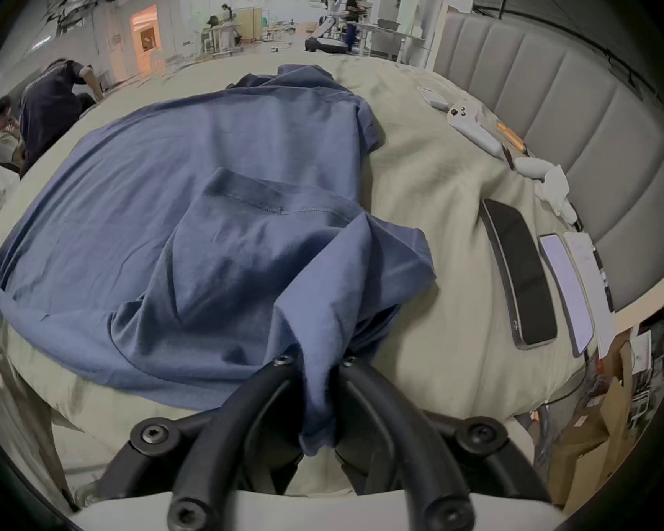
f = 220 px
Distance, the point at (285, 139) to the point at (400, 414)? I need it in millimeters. 248
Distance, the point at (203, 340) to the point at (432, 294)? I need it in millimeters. 160
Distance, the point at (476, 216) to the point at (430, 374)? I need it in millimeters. 158
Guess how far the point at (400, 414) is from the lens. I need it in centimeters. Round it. 6
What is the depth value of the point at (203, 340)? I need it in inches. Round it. 4
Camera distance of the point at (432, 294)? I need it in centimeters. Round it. 15
